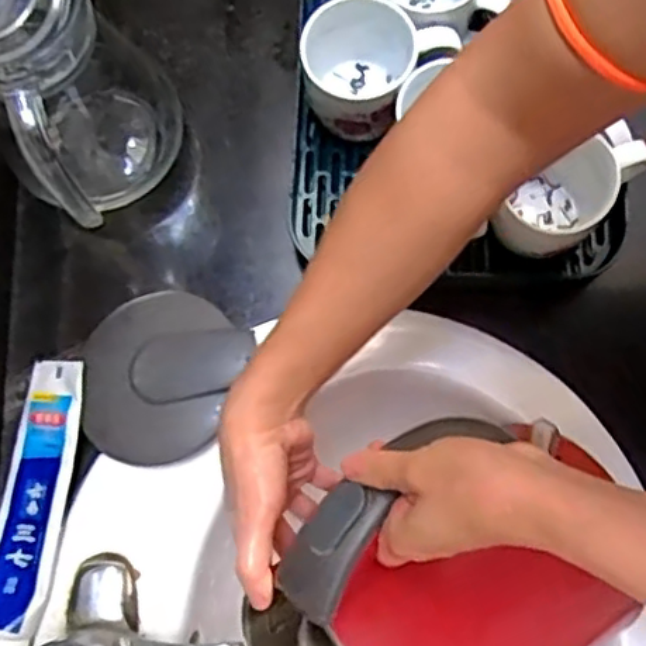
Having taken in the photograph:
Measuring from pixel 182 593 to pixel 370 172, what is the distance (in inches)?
13.05

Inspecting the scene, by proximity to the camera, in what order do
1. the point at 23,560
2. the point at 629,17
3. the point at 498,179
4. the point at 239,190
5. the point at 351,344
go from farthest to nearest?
the point at 239,190 > the point at 23,560 > the point at 351,344 > the point at 498,179 > the point at 629,17

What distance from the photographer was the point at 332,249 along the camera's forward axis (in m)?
0.400

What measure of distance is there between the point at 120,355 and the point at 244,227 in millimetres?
137

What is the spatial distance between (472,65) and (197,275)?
12.38 inches

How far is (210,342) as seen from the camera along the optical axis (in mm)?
562

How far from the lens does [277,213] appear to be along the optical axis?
24.39 inches

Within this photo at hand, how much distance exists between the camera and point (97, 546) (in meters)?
0.552

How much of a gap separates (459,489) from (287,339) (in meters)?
0.130

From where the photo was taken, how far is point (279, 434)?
44.7 centimetres

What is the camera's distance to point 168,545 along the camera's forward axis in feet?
1.810

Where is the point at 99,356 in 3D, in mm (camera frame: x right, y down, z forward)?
(-162, 25, 576)

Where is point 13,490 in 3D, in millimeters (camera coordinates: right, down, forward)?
(-220, 119, 568)

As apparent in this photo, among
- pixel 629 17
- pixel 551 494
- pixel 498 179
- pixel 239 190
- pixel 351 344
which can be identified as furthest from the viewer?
pixel 239 190

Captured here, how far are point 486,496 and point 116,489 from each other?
0.320 meters

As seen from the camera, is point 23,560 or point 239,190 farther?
point 239,190

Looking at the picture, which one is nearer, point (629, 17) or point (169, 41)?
point (629, 17)

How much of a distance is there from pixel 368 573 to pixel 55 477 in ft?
0.881

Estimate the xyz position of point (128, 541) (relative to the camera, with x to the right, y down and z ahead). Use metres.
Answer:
(-0.135, 0.153, 0.552)

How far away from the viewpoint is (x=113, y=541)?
1.812 feet

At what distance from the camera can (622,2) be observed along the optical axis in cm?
29.5

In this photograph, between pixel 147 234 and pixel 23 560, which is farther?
pixel 147 234

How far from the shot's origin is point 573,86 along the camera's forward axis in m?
0.343
